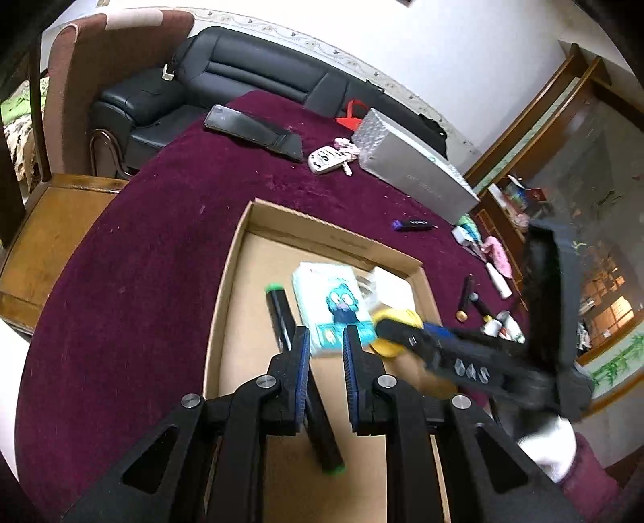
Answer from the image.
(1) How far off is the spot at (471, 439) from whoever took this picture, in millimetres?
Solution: Approximately 45 millimetres.
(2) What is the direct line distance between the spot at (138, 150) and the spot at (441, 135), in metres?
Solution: About 1.761 metres.
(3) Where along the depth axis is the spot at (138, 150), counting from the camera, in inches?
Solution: Approximately 27.3 inches.
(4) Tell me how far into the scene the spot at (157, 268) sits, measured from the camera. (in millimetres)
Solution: It's 147 millimetres away.
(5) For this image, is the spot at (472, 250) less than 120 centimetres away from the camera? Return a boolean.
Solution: true
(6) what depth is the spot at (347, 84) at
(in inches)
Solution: 43.1 inches from the camera.
